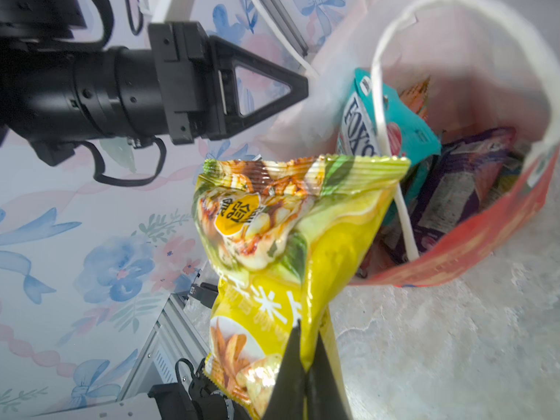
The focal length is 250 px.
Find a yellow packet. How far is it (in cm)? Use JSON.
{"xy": [289, 220], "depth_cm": 10.0}
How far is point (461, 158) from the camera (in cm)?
24.2
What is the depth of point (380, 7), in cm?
20.3
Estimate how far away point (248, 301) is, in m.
0.113
